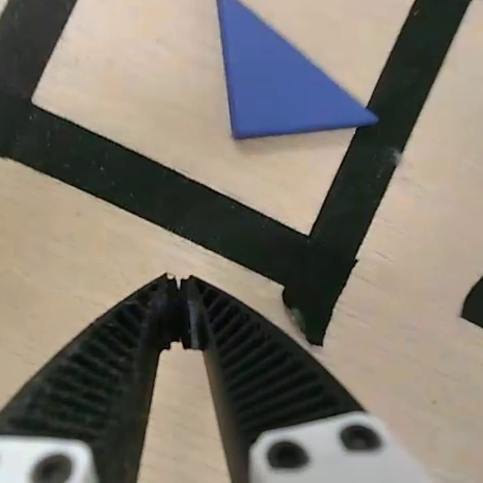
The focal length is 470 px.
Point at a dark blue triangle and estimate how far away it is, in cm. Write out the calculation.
Location: (279, 83)
Edges: (231, 132), (300, 51)
Size in the image = √((300 - 231)² + (132 - 51)²) = 106 px
Physical size ≈ 3.4 cm
Depth = focal length · physical size / size in the image = 470 · 3.4 / 106 = 15.1 cm
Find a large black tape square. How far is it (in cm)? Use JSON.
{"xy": [150, 197], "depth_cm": 15.4}
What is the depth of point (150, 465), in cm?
15.8
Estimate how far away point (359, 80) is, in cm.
16.0
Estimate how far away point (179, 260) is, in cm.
15.6
